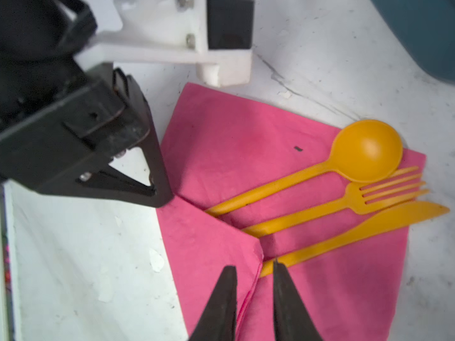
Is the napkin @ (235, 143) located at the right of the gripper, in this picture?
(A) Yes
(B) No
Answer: (B) No
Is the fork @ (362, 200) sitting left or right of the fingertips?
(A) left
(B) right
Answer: (B) right
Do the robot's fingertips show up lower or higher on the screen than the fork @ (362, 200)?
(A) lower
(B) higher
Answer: (A) lower
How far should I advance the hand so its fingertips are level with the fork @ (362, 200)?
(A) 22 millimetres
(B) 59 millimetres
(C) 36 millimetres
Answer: (B) 59 millimetres
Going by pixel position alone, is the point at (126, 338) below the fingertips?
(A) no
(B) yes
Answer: (B) yes
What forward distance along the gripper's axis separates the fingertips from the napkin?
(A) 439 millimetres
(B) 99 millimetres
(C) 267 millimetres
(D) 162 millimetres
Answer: (B) 99 millimetres
